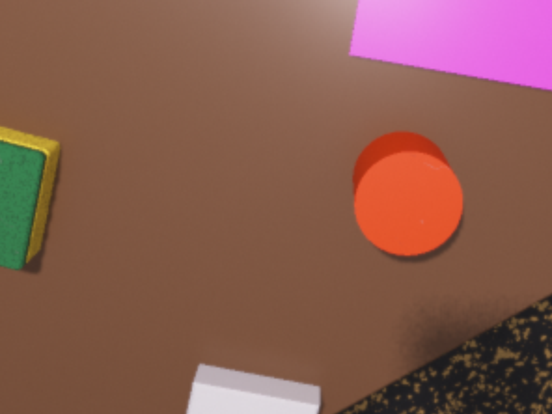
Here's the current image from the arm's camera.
The estimated distance from the surface at [383, 30] to the cylinder seen at [405, 194] is 0.077 m.
The estimated depth of the block seen at [252, 407] from the camera is 0.395 m.
In this image, the surface at [291, 405] is behind the cylinder seen at [405, 194] by roughly 0.058 m.
The straight-line distance between the surface at [189, 282] and the block seen at [252, 407] is 0.069 m.
Between the surface at [138, 329] and the surface at [383, 30], the one lying at greater depth is the surface at [138, 329].
